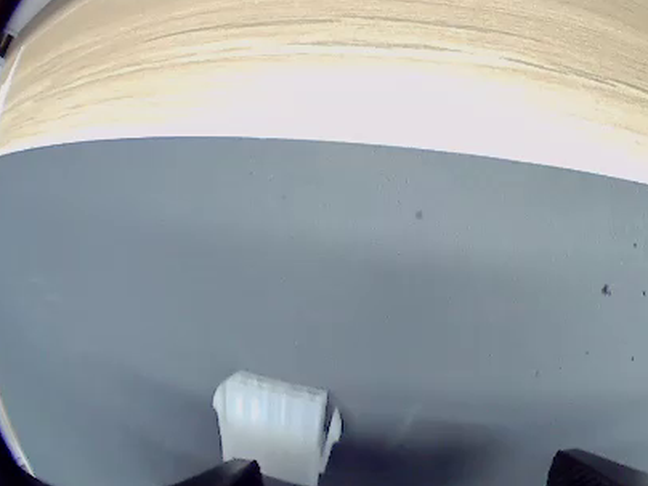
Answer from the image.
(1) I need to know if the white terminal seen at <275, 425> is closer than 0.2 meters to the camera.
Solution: Yes.
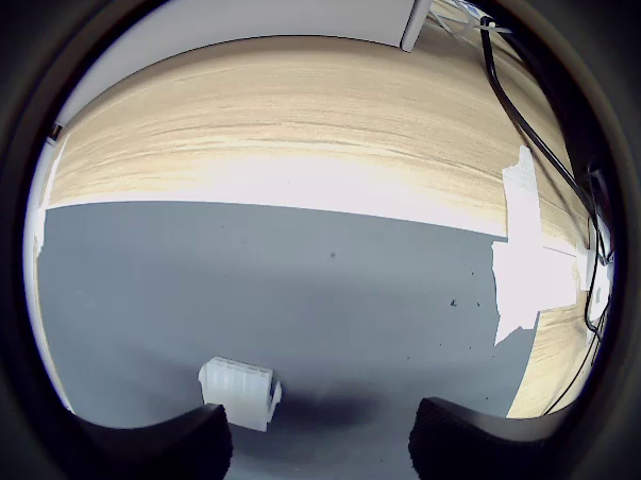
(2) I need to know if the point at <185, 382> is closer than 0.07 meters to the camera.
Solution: No.
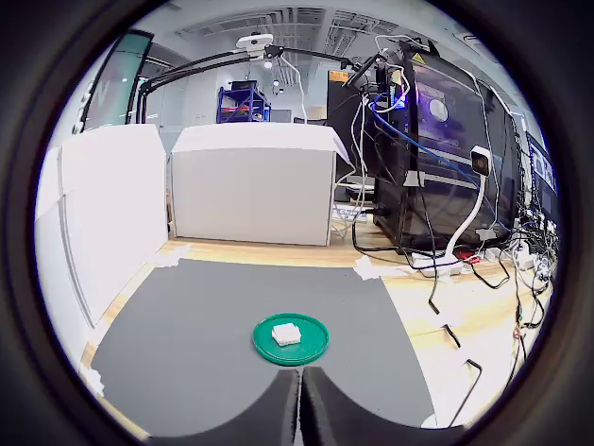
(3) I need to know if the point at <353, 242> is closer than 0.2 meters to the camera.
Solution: No.
